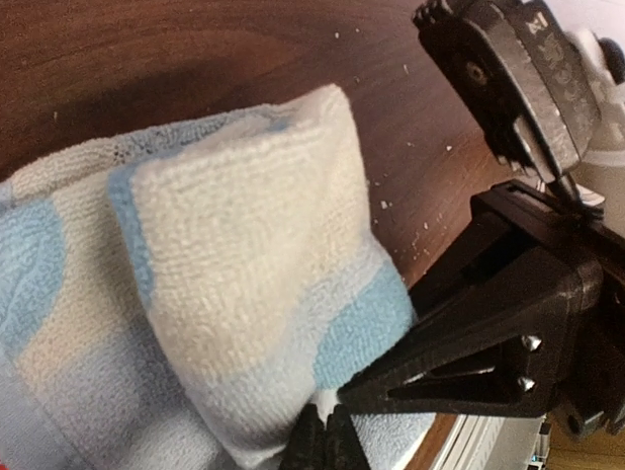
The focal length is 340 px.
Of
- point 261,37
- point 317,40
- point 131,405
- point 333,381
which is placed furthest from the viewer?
point 317,40

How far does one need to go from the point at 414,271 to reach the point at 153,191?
6.37 inches

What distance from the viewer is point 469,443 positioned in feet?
0.801

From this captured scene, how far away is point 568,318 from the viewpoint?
0.075 meters

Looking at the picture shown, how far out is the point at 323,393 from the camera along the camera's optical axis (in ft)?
0.288

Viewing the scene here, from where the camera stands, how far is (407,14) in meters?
0.214

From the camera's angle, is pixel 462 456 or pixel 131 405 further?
pixel 462 456

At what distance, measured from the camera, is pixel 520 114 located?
0.073 metres

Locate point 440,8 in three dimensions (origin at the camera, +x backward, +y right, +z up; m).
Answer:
(-0.068, 0.031, 0.057)

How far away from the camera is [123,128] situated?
0.085 meters

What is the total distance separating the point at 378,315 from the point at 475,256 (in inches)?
1.66

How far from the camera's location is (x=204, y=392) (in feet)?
0.190

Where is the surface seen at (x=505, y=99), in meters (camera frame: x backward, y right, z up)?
(-0.075, 0.050, 0.036)

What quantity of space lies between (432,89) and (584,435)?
0.753 feet

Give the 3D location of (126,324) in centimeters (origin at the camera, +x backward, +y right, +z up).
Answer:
(-6.5, -4.1, -1.9)

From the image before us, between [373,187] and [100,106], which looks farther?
[373,187]

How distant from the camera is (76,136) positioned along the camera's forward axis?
0.247ft

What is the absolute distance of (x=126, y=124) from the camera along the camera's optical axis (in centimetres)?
8.6

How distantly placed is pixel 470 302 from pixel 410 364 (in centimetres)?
2.5

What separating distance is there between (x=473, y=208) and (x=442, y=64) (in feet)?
0.211

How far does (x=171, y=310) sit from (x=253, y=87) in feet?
0.308

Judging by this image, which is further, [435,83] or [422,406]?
[435,83]

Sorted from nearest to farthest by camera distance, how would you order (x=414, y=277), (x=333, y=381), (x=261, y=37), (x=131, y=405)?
(x=131, y=405) < (x=333, y=381) < (x=261, y=37) < (x=414, y=277)
